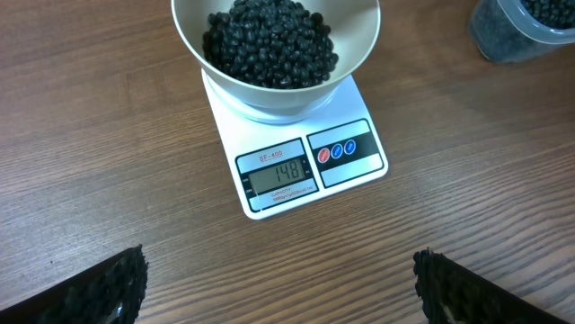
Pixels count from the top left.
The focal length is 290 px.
Q1. What distance is the scale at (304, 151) from the robot's fingertips?
[A] 13.3 in [B] 7.7 in
A1. B

Q2. If the gripper were to line up with the white bowl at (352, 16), would it shift left or right?
[A] right [B] left
A2. A

Q3. How far must I push the gripper forward so the fingertips line up with the white bowl?
[A] 9.4 in [B] 1.1 in [C] 4.5 in [D] 2.2 in
A3. A

Q4. how much up/down does the arm need to go, in the gripper frame, to face the white bowl straight on
[A] up 3.0 in [B] down 3.0 in
A4. A

